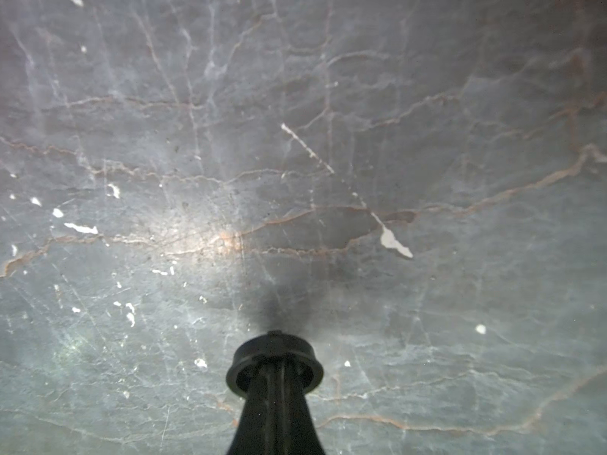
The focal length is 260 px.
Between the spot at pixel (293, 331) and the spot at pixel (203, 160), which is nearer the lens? The spot at pixel (203, 160)
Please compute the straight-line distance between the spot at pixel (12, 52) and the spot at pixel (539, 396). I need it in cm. Around 24.8 centimeters
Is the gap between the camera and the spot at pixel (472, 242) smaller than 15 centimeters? Yes
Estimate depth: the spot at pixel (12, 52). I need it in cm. Around 7.3 centimeters
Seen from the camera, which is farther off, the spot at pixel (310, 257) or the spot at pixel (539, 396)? The spot at pixel (539, 396)
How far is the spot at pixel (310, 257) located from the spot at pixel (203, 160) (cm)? Around 5.3 centimeters
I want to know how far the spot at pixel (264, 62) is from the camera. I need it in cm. Around 7.9 centimeters
